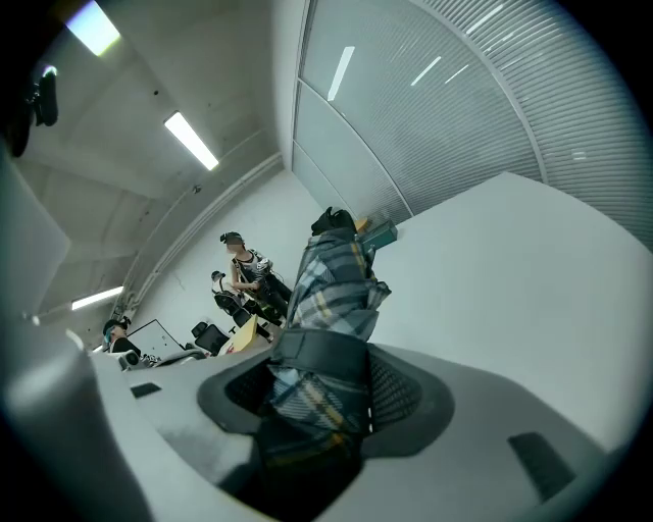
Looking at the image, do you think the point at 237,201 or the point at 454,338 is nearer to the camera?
the point at 454,338

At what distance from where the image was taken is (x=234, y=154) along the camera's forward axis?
235.4 centimetres

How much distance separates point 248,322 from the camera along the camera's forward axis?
4.676 ft

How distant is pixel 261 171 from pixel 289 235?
4.547 ft

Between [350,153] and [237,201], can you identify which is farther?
[237,201]

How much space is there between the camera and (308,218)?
3.15 m

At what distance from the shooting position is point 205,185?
8.325ft

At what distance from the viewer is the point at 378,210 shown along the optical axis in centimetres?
171.2

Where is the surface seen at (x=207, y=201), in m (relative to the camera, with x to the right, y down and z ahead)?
(-2.502, -1.281, 2.657)

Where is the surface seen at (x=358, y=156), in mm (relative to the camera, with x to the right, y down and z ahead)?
(315, -1035, 1322)

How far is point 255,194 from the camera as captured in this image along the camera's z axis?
291.0 cm

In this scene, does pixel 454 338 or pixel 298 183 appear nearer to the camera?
pixel 454 338

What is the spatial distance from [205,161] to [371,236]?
2.39 metres

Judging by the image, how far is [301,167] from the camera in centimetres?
246.0

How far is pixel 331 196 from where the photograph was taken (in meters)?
2.40

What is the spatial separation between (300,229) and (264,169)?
4.626 ft

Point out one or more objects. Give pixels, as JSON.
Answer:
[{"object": "umbrella", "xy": [327, 275]}]

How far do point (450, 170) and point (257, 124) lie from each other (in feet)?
11.39
